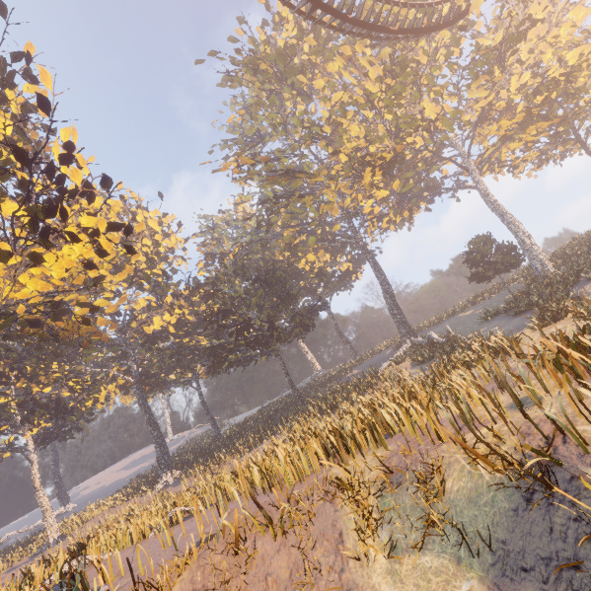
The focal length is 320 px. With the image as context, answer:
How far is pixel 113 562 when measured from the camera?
36.7ft

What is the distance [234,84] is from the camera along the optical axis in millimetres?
34747

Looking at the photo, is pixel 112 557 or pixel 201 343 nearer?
pixel 112 557

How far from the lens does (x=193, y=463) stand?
3331 cm

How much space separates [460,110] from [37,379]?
46117 millimetres

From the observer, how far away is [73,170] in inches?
539

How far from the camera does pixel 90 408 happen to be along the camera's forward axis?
1449 inches

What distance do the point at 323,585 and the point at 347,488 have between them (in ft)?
6.09

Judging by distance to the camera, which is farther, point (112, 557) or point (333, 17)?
point (333, 17)

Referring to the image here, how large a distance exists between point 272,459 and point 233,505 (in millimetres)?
2211

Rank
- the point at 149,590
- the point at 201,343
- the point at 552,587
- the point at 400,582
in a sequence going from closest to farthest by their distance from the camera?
the point at 552,587 < the point at 400,582 < the point at 149,590 < the point at 201,343

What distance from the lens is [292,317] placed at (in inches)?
1210

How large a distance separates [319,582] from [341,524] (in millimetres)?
1142

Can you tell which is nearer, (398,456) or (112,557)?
(398,456)

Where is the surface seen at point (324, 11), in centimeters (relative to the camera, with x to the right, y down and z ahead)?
(155, -1552, 1756)

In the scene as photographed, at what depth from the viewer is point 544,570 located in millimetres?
4217

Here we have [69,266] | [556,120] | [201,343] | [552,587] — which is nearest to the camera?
[552,587]

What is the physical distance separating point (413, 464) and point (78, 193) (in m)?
16.8

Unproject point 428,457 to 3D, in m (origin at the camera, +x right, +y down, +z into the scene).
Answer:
(2.94, 3.58, 6.98)

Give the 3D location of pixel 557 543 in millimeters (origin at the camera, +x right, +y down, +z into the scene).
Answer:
(3501, 3308, 4232)

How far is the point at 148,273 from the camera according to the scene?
34248mm

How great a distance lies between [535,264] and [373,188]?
52.4ft

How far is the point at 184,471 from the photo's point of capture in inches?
1364
